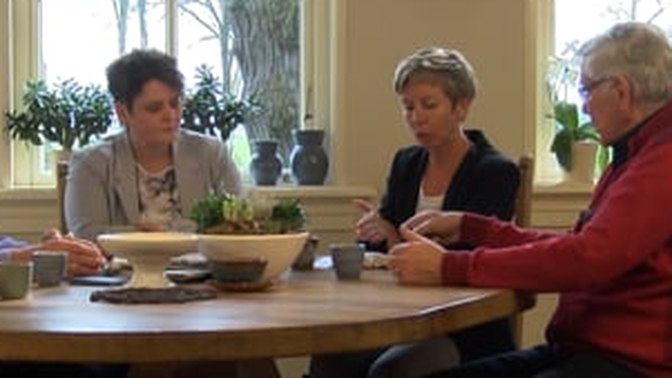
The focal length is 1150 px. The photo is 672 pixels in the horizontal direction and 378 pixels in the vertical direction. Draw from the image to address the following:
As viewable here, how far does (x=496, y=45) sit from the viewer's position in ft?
11.4

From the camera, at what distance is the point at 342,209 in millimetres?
3370

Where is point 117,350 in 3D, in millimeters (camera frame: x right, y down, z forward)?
(-267, 197, 1385)

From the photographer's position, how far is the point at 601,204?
1975 millimetres

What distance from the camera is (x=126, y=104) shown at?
272cm

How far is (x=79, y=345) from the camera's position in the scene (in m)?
1.39

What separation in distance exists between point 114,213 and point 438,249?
1.00m

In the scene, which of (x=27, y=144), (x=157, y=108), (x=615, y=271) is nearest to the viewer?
(x=615, y=271)

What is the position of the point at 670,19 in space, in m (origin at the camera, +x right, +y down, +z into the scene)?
(1.04, -0.53, 3.75)

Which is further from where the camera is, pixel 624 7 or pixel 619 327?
pixel 624 7

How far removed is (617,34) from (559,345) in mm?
554

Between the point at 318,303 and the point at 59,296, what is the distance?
0.43 metres

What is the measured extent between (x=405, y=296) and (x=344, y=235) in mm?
1591

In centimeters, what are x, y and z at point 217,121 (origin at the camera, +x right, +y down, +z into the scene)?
(-34, -19, 333)

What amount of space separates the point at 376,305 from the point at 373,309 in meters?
0.05

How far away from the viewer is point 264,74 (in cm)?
357

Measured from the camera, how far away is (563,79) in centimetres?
368

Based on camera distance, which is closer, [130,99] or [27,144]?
[130,99]

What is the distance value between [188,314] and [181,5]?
83.2 inches

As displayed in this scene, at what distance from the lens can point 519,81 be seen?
3.47 m

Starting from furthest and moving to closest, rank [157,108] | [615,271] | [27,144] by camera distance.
[27,144], [157,108], [615,271]

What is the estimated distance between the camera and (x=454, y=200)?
2.57 m
